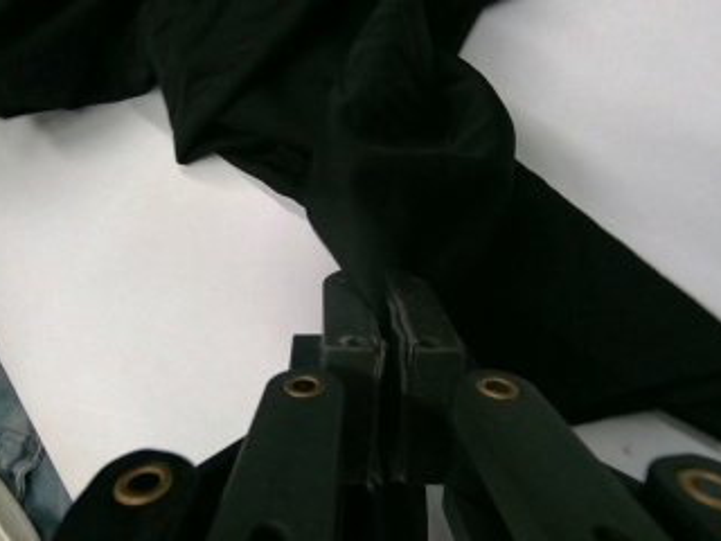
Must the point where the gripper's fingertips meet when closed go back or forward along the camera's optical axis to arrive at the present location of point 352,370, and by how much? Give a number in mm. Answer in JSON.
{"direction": "back", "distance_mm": 35}

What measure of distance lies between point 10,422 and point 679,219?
35.8cm

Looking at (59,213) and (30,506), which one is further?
(30,506)

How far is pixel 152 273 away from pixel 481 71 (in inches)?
5.48

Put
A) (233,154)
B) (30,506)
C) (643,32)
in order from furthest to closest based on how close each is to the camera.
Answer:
(30,506) > (233,154) > (643,32)

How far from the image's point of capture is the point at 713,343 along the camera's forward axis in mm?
98

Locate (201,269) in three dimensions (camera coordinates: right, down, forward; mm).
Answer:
(-58, 0, 175)

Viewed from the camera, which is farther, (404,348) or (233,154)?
(233,154)

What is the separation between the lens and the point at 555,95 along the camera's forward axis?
0.155m

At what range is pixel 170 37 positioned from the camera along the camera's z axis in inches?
8.58

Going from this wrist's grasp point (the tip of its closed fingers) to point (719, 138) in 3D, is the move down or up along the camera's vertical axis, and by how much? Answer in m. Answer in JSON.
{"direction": "up", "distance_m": 0.041}

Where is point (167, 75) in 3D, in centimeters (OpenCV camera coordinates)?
(-8.6, -8.7, 21.1)

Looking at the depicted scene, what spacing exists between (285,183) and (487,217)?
82mm

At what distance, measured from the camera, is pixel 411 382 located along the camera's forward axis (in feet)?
0.251

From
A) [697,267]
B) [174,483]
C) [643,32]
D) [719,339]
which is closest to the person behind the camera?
[174,483]

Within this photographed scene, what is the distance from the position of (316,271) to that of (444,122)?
6.1cm

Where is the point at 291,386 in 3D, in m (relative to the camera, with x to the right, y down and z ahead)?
(-0.010, 0.017, 0.070)

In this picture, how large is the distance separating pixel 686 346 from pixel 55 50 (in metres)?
0.264

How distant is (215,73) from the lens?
204mm

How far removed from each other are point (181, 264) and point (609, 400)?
0.468 ft

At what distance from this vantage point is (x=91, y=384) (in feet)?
0.566

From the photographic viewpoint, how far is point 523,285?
0.120m

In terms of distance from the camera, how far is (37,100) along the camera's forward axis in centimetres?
22.7

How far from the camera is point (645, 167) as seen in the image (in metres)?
0.138

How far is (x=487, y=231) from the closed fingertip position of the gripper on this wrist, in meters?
0.037

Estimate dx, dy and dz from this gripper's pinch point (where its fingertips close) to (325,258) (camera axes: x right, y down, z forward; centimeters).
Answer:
(-1.1, -1.0, 4.6)

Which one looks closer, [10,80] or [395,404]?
[395,404]
